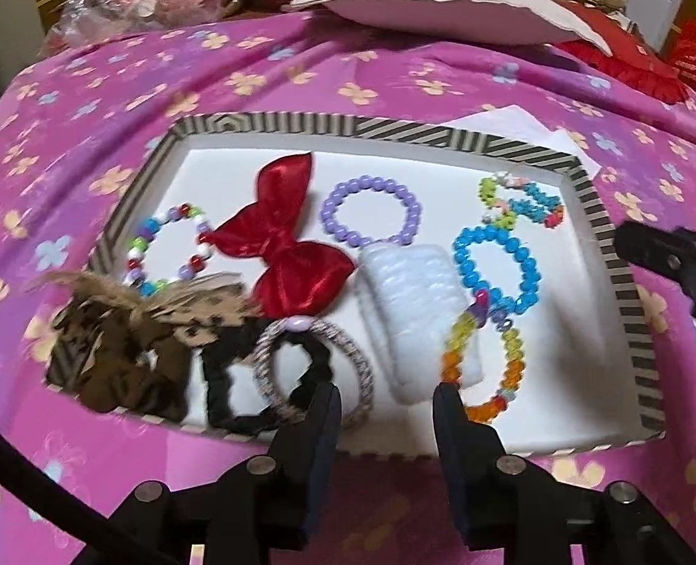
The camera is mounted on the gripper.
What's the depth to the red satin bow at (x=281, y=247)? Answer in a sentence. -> The depth is 21.4 cm.
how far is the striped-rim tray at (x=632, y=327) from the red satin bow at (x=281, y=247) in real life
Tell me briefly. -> Straight line: 21.7 cm.
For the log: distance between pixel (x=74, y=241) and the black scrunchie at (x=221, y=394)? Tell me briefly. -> About 19.5 cm, straight-line.
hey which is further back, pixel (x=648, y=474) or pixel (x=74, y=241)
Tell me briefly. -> Farther: pixel (x=74, y=241)
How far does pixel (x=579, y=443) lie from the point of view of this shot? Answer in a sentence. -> I'd estimate 17.0 cm.
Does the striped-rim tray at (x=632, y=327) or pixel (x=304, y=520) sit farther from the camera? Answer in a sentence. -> The striped-rim tray at (x=632, y=327) is further away.
